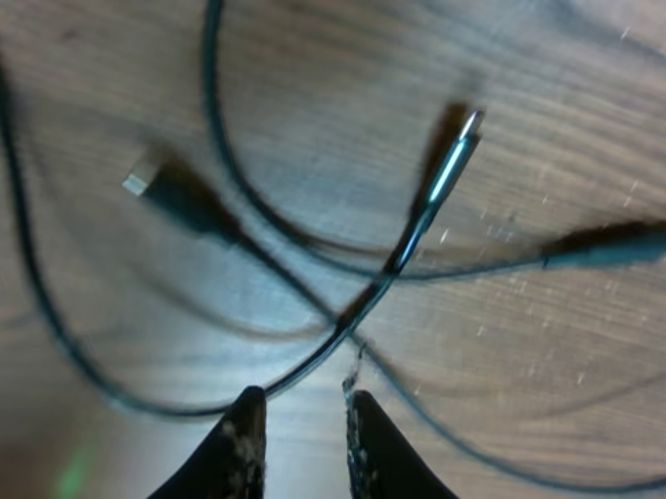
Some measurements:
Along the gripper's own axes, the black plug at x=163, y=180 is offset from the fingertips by 46 millimetres to the left, 29 millimetres up and 66 millimetres forward.
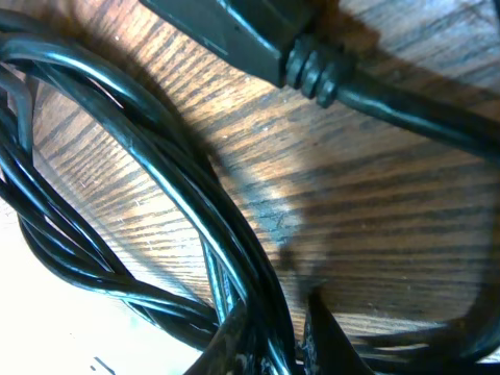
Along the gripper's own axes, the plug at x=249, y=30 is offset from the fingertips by 5 millimetres to the left, 71 millimetres up and 23 millimetres back.
